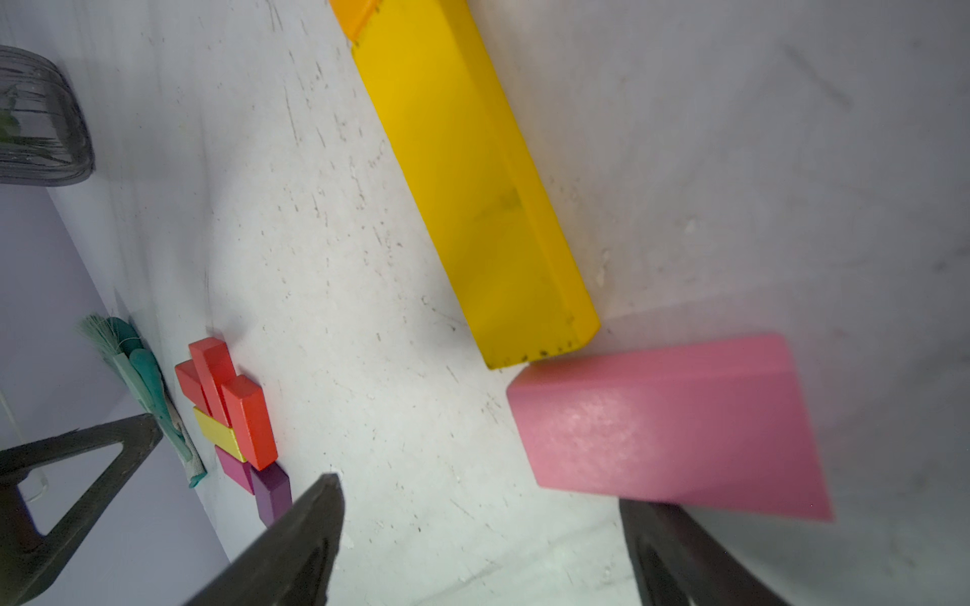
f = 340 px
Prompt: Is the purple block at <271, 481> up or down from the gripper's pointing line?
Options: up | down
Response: down

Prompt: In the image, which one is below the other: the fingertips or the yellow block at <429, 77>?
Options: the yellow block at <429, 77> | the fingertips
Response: the fingertips

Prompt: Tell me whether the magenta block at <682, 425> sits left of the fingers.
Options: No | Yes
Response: No

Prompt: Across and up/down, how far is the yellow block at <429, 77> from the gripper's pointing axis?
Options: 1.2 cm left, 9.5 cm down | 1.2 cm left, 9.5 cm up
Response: 1.2 cm left, 9.5 cm up

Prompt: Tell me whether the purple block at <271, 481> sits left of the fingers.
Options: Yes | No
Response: Yes

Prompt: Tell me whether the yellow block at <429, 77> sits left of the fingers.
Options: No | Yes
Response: Yes

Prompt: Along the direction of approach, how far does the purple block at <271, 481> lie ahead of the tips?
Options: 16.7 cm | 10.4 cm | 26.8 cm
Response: 10.4 cm

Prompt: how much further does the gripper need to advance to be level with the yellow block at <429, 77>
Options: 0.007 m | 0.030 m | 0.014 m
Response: 0.030 m

